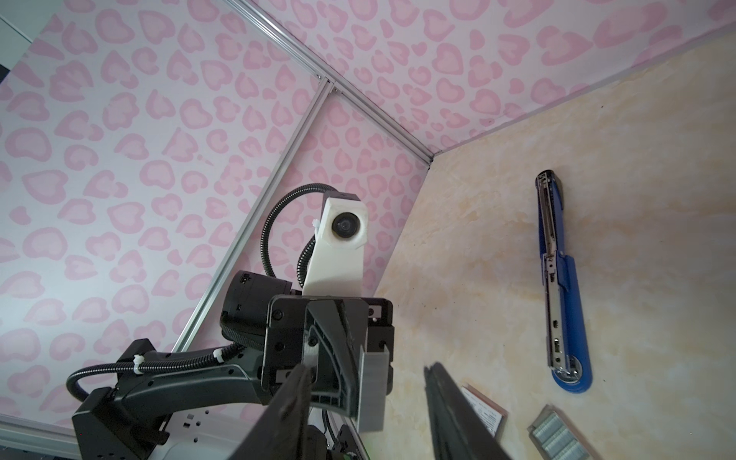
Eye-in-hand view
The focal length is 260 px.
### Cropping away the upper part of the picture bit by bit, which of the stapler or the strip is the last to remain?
The strip.

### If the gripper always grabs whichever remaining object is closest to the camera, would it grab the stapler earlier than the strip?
No.

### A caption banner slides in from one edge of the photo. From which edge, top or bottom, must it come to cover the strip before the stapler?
Bottom.

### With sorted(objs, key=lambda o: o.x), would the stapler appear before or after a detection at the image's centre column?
After.

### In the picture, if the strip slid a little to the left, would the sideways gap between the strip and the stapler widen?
Yes.

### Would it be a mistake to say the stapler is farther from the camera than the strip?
No.

